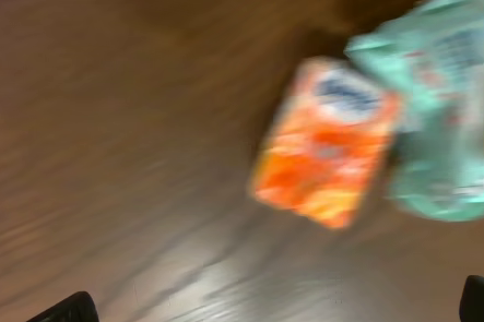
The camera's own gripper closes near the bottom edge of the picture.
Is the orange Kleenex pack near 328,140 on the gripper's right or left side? Looks like right.
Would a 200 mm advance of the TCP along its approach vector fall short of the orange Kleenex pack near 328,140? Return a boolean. false
